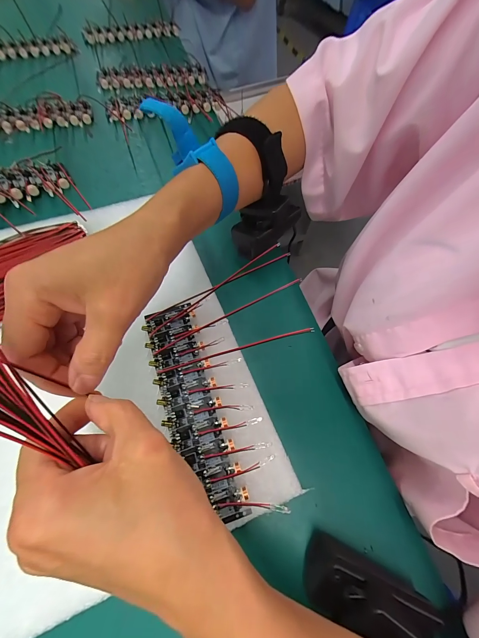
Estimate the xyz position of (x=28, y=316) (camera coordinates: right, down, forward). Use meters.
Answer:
(-0.094, -0.001, 0.122)

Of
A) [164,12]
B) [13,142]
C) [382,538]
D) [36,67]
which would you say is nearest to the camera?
[382,538]

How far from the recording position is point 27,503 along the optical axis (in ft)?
0.319

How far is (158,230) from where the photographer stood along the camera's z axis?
145 mm

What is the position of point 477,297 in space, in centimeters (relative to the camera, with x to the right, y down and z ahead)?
(14.1, -1.3, 16.1)

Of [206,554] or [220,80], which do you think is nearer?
[206,554]

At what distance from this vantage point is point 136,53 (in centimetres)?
44.6

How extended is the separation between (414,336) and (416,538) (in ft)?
0.461

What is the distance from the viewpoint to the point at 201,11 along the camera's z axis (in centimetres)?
78.7

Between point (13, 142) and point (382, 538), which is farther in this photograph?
point (13, 142)

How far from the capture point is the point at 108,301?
130 millimetres

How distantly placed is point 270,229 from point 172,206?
0.351 ft

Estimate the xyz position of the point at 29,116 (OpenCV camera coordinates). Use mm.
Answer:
(-275, -266, 356)

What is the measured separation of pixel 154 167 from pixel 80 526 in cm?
35.9

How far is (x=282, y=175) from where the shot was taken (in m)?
0.215

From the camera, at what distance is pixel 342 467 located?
0.208 m

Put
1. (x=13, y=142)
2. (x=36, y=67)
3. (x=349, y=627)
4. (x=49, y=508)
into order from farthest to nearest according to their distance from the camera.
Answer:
(x=36, y=67)
(x=13, y=142)
(x=349, y=627)
(x=49, y=508)

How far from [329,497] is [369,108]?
0.279 meters

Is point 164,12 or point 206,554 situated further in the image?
point 164,12

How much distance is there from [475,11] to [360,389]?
226 millimetres

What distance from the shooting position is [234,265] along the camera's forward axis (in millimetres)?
275

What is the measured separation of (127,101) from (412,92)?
37.7 centimetres

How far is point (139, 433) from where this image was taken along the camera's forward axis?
0.124m
